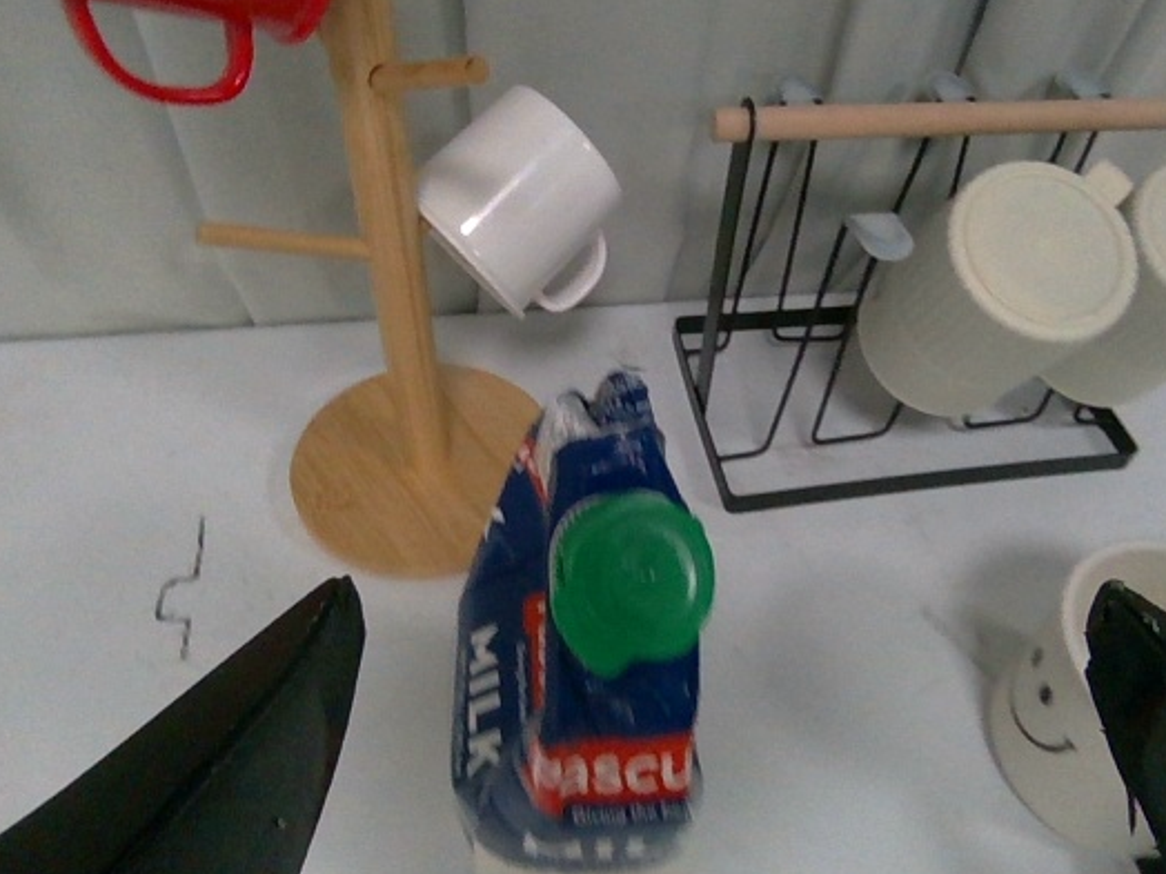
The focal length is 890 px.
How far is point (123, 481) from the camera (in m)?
0.423
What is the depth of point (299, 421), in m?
0.454
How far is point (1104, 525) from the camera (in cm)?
44.1
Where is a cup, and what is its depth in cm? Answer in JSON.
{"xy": [521, 192], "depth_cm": 33.2}
